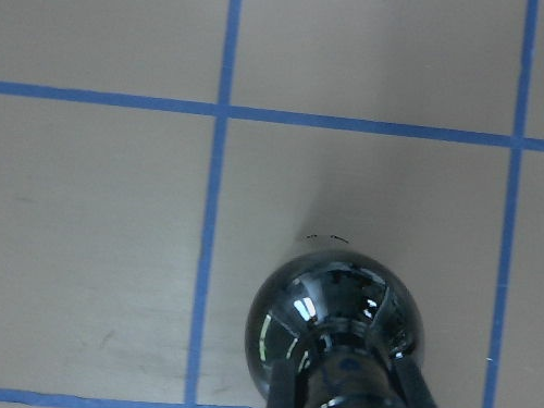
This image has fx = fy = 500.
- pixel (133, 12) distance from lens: 40.6 cm.
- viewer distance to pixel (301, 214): 40.3 cm.
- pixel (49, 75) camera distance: 40.7 cm.
